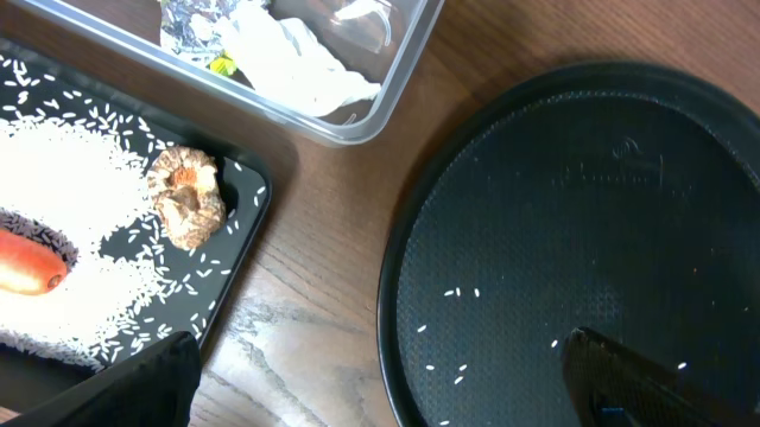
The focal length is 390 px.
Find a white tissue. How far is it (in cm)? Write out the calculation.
Location: (293, 71)
Edges: (265, 97), (315, 36)
Span in pixels = sqrt((315 - 265)**2 + (97 - 36)**2) = 79 px
Physical span ~ 5.1 cm
Distance from the camera = focal length * physical span / span in pixels = 390 * 5.1 / 79 = 25.2 cm
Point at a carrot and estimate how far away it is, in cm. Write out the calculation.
Location: (32, 268)
Edges: (33, 242), (33, 294)
Span in pixels = 294 - 242 = 52 px
Physical span ~ 3.1 cm
Distance from the camera = focal length * physical span / span in pixels = 390 * 3.1 / 52 = 23.2 cm
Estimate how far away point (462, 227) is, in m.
0.28
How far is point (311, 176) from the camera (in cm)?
27.0
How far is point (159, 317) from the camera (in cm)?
25.4
